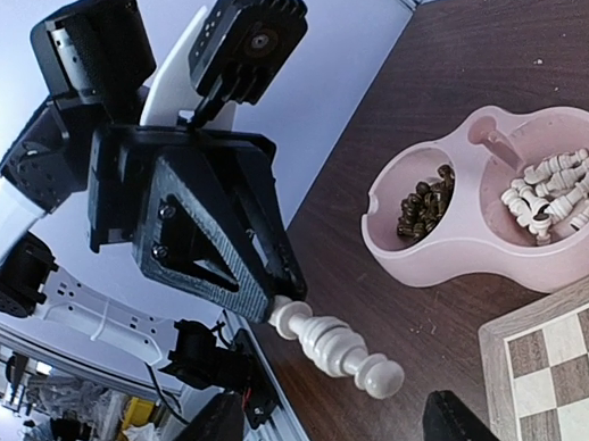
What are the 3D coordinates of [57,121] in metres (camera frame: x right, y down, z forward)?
(-0.157, -0.063, 0.216)

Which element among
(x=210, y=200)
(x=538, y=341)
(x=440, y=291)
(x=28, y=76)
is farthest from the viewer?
(x=28, y=76)

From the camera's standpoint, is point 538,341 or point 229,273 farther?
point 538,341

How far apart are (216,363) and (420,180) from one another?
38.0cm

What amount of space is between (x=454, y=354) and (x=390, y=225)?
0.173 meters

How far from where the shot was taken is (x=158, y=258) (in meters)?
0.172

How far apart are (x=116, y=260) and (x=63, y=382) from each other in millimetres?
490

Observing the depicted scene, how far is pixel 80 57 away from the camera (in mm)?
180

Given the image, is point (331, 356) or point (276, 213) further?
point (276, 213)

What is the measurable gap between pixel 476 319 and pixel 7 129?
0.724m

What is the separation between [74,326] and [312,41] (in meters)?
0.618

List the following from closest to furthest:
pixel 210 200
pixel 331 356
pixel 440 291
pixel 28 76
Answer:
1. pixel 331 356
2. pixel 210 200
3. pixel 440 291
4. pixel 28 76

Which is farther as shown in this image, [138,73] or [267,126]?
[267,126]

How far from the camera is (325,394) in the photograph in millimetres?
433

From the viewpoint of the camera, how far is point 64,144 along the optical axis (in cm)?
22.4

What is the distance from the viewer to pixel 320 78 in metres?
0.696

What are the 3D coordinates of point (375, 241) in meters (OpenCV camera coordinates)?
(0.088, 0.023, 0.415)

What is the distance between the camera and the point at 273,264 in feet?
0.517

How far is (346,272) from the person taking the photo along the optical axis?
507 mm

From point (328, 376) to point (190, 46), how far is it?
0.401 metres

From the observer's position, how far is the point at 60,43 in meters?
0.178

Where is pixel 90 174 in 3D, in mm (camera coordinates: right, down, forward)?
(-97, -21, 165)

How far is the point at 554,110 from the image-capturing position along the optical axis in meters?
0.267
